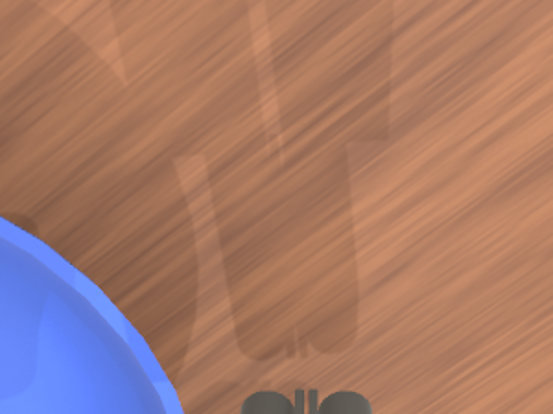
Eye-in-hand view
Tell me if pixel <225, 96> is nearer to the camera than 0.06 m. No.
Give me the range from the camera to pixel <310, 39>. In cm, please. Roughly 14.4 cm.
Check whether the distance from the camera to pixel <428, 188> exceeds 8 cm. Yes.
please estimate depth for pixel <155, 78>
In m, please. Roughly 0.146 m.
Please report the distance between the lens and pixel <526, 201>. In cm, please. Roughly 15.8 cm.
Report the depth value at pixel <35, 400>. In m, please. Roughly 0.167 m.
